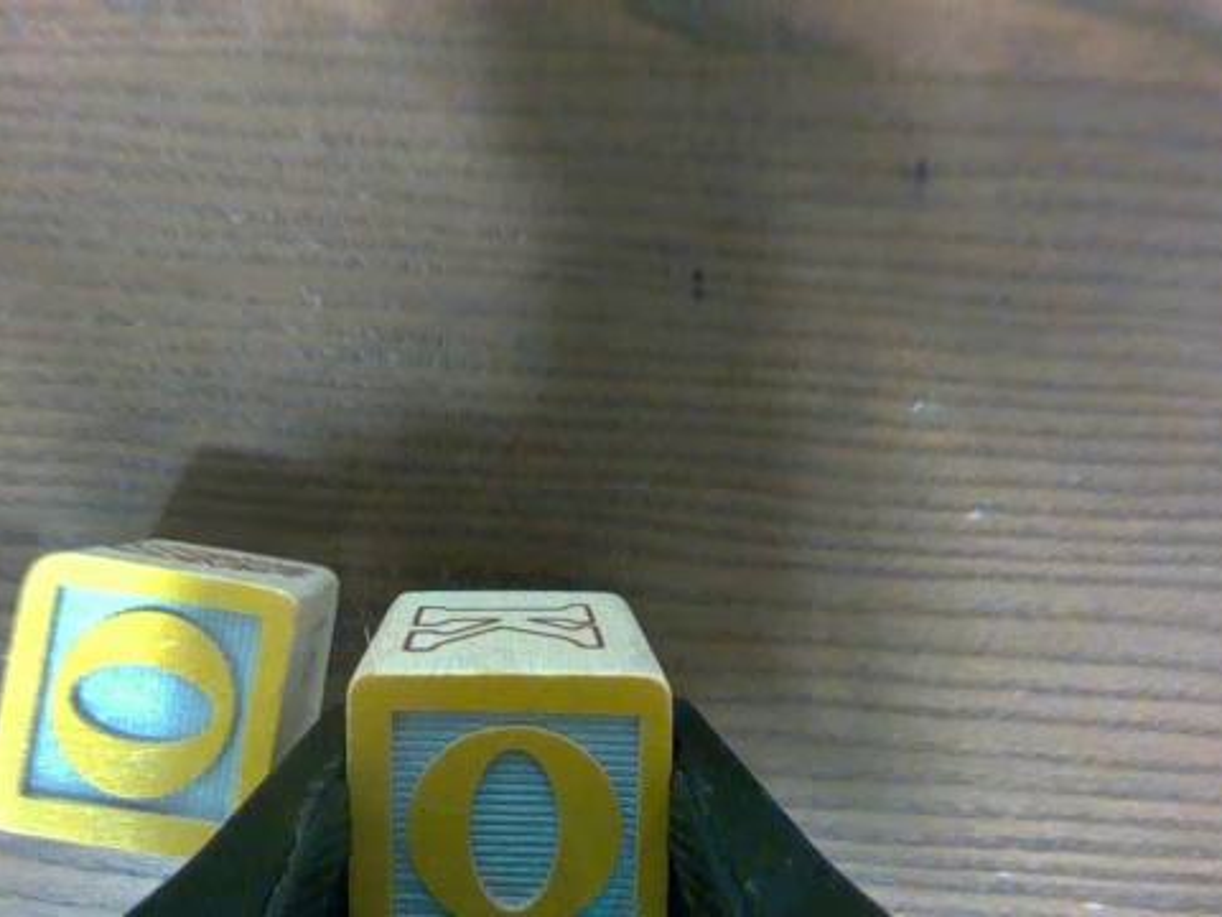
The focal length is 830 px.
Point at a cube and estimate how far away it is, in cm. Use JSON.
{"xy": [512, 699], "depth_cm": 7.5}
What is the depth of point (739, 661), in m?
0.12
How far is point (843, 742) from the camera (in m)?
0.12
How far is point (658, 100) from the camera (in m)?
0.12
